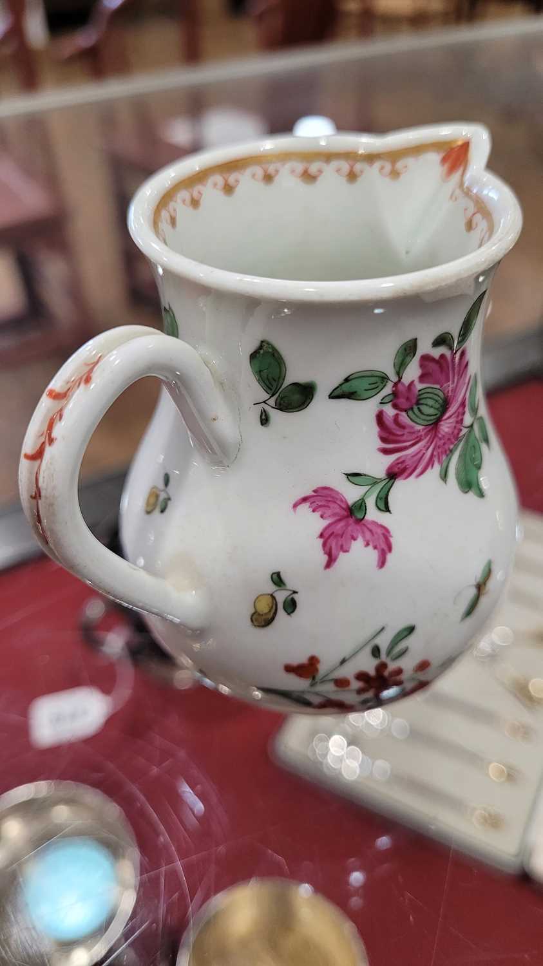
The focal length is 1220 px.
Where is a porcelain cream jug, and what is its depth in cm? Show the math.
Pixel: (301, 418)
Endpoints: (262, 703), (344, 138)
Apparent span = sqrt((344 - 262)^2 + (703 - 138)^2) = 571 px
Actual span: about 9.6 cm
Distance from the camera = focal length * actual span / apparent span = 1220 * 9.6 / 571 = 20.5 cm
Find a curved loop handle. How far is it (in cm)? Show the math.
Pixel: (75, 433)
Endpoints: (100, 589), (129, 326)
Apparent span = sqrt((129 - 100)^2 + (589 - 326)^2) = 265 px
Actual span: about 4.0 cm
Distance from the camera = focal length * actual span / apparent span = 1220 * 4.0 / 265 = 18.4 cm
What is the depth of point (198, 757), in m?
0.261
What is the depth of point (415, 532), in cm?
20.6
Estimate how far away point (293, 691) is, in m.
0.213
